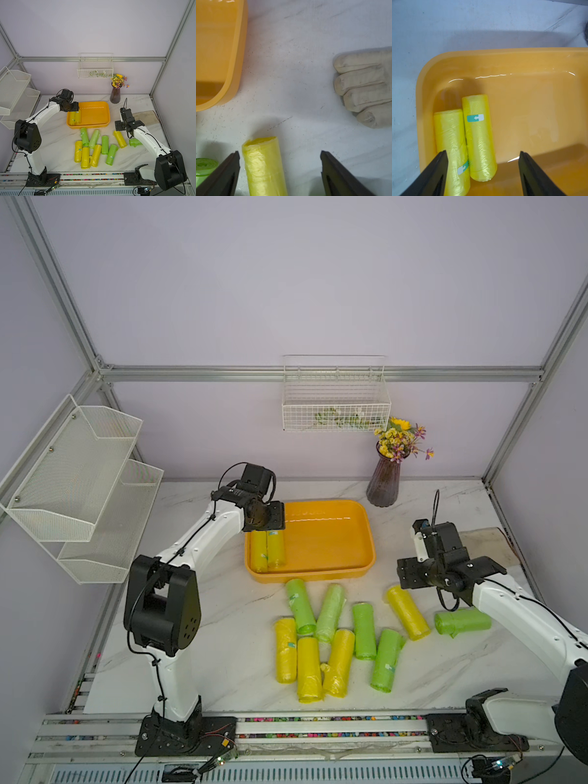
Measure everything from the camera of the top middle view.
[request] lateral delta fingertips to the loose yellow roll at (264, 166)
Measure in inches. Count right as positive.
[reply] -0.8
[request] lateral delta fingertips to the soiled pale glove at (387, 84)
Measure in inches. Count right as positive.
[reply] +8.1
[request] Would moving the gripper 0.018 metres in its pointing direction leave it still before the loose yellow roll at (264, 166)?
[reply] Yes
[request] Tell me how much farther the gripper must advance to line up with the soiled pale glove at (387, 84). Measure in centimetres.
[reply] 13.6
